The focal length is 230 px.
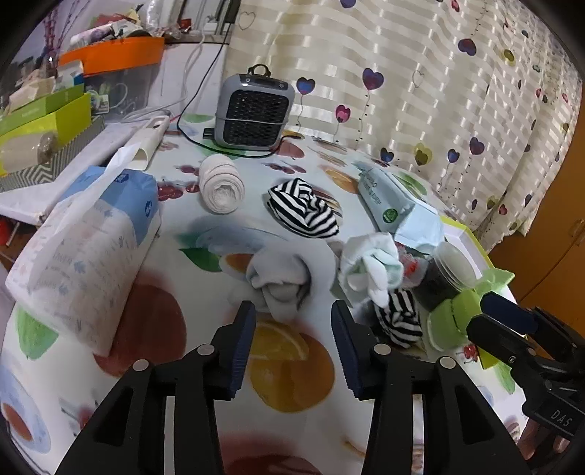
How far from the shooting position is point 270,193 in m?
0.241

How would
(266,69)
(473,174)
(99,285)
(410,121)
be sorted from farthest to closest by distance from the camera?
(473,174) > (410,121) > (266,69) > (99,285)

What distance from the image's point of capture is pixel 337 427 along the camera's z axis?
0.123 metres

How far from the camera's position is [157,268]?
170mm

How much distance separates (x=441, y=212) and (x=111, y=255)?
0.603 meters

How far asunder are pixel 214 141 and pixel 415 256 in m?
0.368

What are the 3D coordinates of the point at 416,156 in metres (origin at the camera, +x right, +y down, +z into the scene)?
(0.405, -0.300, 0.611)

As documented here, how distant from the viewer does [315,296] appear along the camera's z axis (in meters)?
0.199

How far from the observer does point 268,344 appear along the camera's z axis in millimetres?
158

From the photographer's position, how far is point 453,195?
0.699 meters

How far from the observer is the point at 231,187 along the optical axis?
0.209 metres

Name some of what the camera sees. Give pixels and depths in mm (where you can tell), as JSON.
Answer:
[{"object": "beige roll", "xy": [219, 183], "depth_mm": 203}, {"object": "small heater", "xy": [254, 110], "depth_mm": 294}, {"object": "tissue pack", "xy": [84, 249]}]

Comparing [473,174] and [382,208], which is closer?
[382,208]

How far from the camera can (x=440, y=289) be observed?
208 millimetres

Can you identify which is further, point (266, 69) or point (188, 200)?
point (266, 69)

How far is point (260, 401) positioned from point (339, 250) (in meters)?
0.176

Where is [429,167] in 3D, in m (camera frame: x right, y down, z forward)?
(0.446, -0.262, 0.602)

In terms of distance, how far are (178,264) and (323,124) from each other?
503 millimetres
